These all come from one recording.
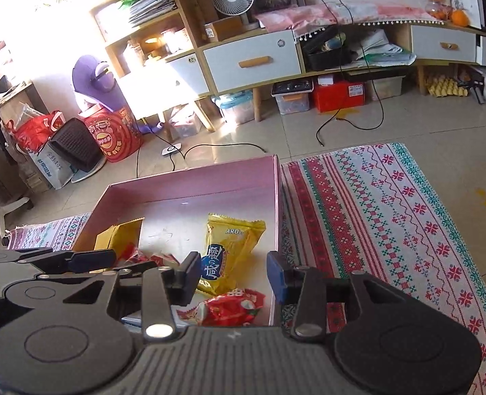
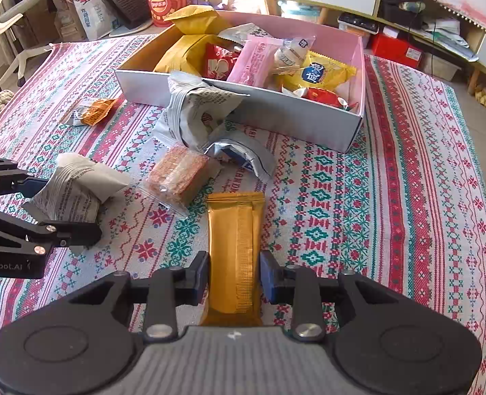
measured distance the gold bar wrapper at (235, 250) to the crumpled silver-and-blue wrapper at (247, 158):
7 cm
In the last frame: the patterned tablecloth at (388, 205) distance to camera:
19 cm
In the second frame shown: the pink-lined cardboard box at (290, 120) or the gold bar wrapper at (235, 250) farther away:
the pink-lined cardboard box
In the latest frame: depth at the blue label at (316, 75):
23 cm
